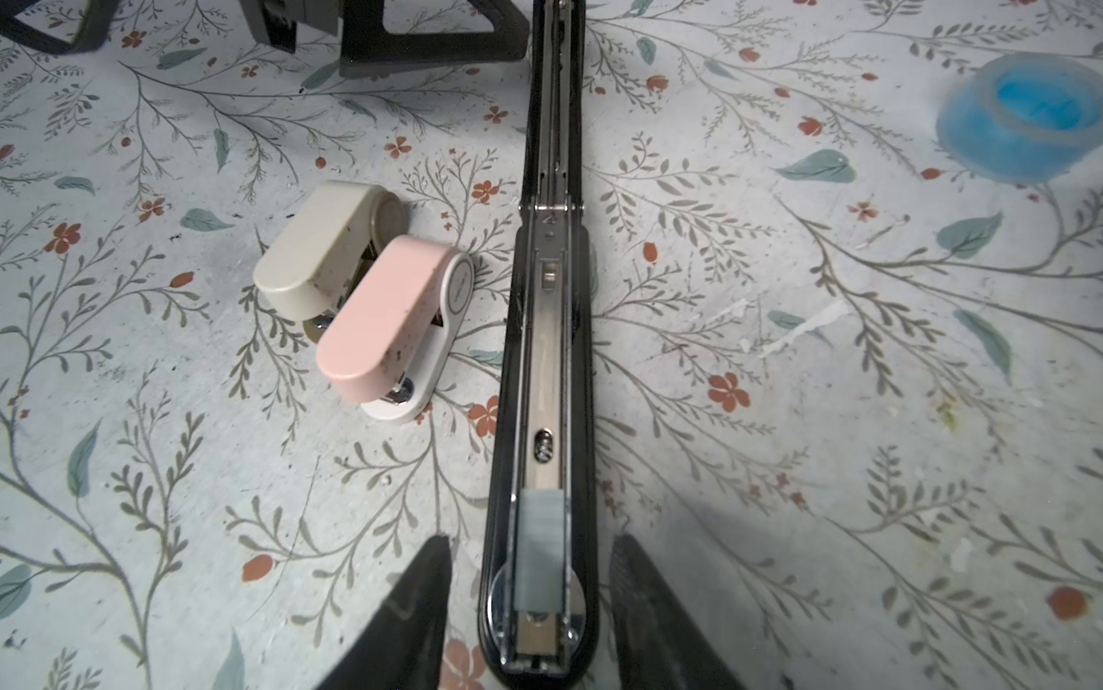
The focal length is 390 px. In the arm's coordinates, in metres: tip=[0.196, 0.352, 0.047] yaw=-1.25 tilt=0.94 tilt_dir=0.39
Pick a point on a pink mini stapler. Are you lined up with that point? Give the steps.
Pink mini stapler: at (388, 317)
Going straight down, the gripper lands at: (532, 555)
Gap right in the picture ≈ -0.044 m
Gap up in the picture ≈ 0.064 m
Picture right, in the arm's axes = (cos(yaw), sin(yaw)) = (cos(-1.25), sin(-1.25)) = (0.315, -0.949)
Picture up, in the arm's axes = (-sin(yaw), cos(yaw)) = (0.949, 0.315)
Move = gap right × picture right + gap up × picture up = -0.044 × (0.315, -0.949) + 0.064 × (0.949, 0.315) = (0.047, 0.062) m
Goal = tip + move = (0.196, 0.352) + (0.047, 0.062) = (0.243, 0.414) m
Length of the move = √(0.047² + 0.062²) = 0.078 m
Lined up (within 0.02 m)? 0.078 ≥ 0.02, so no
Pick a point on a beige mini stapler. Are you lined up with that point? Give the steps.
Beige mini stapler: at (322, 245)
Going straight down, the gripper lands at: (532, 555)
Gap right in the picture ≈ -0.073 m
Gap up in the picture ≈ 0.093 m
Picture right, in the arm's axes = (cos(yaw), sin(yaw)) = (cos(-1.25), sin(-1.25)) = (0.315, -0.949)
Picture up, in the arm's axes = (-sin(yaw), cos(yaw)) = (0.949, 0.315)
Move = gap right × picture right + gap up × picture up = -0.073 × (0.315, -0.949) + 0.093 × (0.949, 0.315) = (0.065, 0.099) m
Goal = tip + move = (0.196, 0.352) + (0.065, 0.099) = (0.261, 0.451) m
Length of the move = √(0.065² + 0.099²) = 0.118 m
Lined up (within 0.02 m)? 0.118 ≥ 0.02, so no
